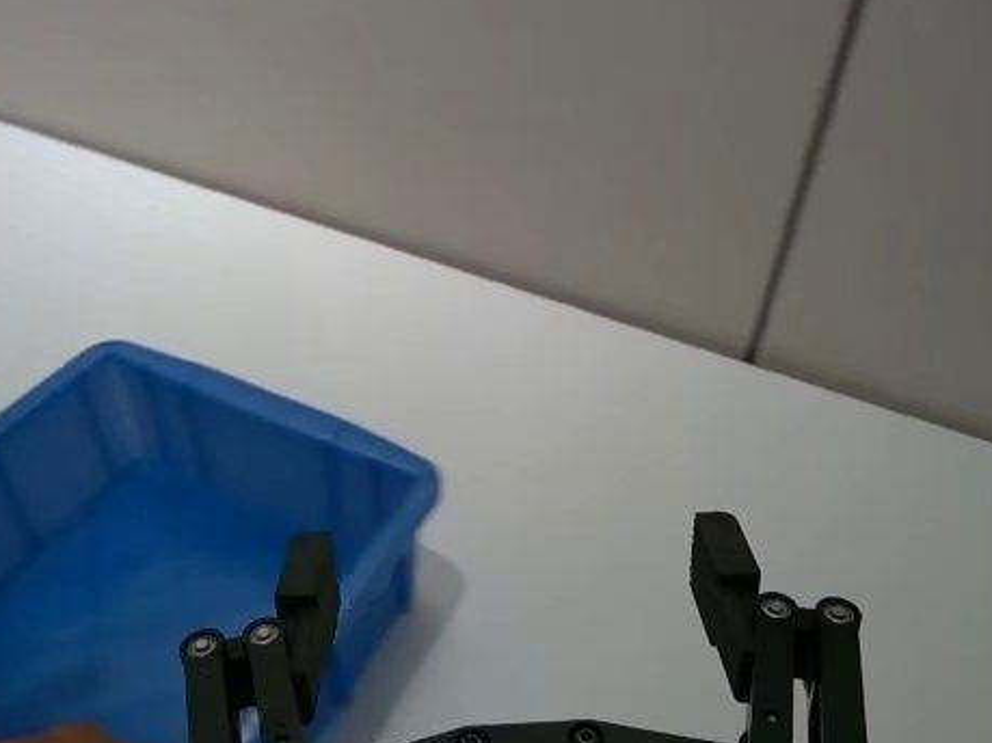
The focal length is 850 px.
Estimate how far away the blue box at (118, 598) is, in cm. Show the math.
Physical size ≈ 16.4 cm
Edges: (113, 344), (122, 737)
Apparent size = √((122 - 113)² + (737 - 344)²) = 393 px
Depth = focal length · physical size / apparent size = 850 · 16.4 / 393 = 35.5 cm
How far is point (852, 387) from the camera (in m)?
0.502
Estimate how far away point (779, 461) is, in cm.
45.2
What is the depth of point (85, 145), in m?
0.693
